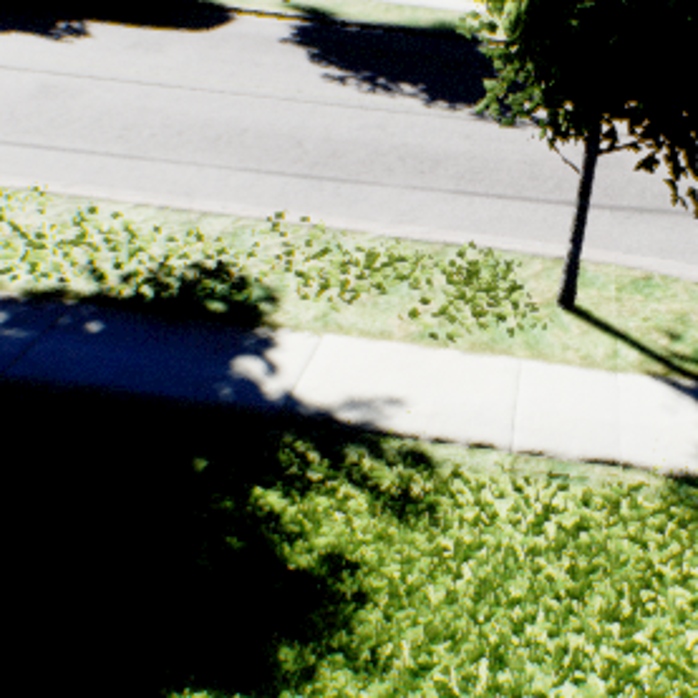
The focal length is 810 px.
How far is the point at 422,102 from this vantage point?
41.8 ft

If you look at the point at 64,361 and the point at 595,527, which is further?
the point at 64,361

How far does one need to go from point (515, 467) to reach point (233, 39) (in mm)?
12062

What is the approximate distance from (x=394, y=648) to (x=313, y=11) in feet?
49.9

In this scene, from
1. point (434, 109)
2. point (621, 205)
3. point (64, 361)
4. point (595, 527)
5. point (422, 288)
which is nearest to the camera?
point (595, 527)

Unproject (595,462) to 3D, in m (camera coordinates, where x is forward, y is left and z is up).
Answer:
(5.93, -1.87, -0.85)

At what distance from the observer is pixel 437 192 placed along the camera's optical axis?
32.8 feet

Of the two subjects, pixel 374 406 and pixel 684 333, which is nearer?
pixel 374 406

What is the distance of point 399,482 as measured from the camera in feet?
19.1

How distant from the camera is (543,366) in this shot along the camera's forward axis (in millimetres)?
6895

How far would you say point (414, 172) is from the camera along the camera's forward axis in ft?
34.4

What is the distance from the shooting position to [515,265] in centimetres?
829

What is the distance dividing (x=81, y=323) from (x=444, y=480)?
141 inches

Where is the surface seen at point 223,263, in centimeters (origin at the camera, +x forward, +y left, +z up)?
(834, 116, 88)

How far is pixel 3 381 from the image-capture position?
697 cm

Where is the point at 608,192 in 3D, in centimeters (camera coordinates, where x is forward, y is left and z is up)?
(1001, -341, 206)

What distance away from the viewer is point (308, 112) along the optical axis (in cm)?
1224

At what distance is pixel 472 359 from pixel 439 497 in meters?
1.70

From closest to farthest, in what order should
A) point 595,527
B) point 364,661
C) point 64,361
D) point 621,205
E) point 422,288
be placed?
point 364,661
point 595,527
point 64,361
point 422,288
point 621,205

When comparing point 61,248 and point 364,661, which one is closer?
point 364,661

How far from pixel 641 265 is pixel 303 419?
4.14 m

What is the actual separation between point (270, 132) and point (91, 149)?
2.25m

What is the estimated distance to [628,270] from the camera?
26.8ft
